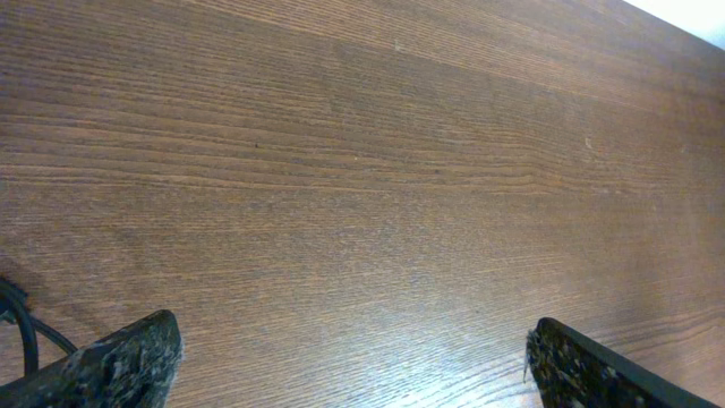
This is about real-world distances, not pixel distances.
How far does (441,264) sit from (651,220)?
0.32 meters

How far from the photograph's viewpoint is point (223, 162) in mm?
202

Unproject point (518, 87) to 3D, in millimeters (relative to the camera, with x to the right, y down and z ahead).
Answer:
(143, -108, 338)

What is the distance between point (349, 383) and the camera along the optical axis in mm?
217

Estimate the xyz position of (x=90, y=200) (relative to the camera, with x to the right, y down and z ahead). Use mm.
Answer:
(-128, -2, 170)

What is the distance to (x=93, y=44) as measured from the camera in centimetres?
18.0

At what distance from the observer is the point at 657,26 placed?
0.51 m

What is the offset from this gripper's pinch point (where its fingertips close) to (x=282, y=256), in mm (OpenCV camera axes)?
(-45, -4, 115)

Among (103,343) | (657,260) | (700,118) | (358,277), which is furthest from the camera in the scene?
(700,118)

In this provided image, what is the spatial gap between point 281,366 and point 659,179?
49.4cm

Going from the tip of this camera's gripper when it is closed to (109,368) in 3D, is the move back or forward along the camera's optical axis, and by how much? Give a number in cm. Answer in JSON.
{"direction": "back", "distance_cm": 2.8}

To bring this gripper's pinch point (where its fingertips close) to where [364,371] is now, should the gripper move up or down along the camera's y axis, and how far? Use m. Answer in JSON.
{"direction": "down", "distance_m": 0.068}

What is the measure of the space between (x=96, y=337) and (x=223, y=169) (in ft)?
0.32

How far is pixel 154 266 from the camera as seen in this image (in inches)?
7.03

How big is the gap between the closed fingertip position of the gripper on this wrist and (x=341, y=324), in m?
0.13

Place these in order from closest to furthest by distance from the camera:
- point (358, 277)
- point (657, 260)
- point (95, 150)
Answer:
point (95, 150), point (358, 277), point (657, 260)

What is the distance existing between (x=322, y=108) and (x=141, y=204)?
0.12 metres

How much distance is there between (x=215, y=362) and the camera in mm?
185

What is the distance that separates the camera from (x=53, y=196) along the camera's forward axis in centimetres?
16.4

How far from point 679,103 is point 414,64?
1.518ft

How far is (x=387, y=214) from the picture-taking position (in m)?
0.25

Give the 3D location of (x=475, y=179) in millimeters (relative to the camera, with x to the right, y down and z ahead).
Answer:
(89, -20, 293)

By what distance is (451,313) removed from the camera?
10.30 inches

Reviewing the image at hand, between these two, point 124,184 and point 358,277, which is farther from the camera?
point 358,277

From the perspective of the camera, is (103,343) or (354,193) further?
(354,193)

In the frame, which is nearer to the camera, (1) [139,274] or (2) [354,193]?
(1) [139,274]

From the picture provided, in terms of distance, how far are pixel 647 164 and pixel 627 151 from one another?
0.148 feet
